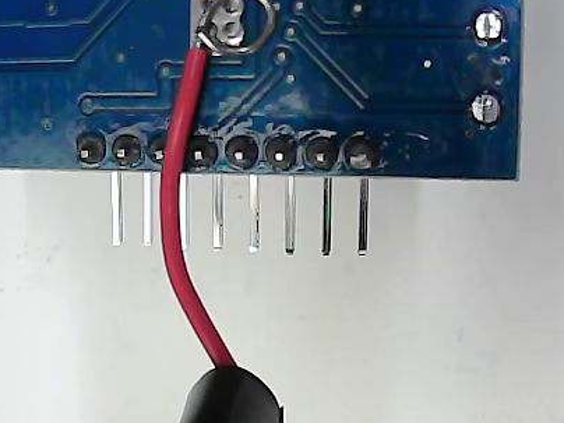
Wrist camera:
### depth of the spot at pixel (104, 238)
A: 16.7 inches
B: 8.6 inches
B

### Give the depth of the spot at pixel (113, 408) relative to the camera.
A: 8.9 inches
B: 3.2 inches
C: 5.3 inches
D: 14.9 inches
A

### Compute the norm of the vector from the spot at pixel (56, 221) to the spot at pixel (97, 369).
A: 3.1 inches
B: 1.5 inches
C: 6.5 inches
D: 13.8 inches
B

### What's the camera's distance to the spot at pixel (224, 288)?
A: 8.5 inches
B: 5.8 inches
A

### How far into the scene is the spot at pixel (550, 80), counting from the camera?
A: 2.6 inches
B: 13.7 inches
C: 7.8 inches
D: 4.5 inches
C

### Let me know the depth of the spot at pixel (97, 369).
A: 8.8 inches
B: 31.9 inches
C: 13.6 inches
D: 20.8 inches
A

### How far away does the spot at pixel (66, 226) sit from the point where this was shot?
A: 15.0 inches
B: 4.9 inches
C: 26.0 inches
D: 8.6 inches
D

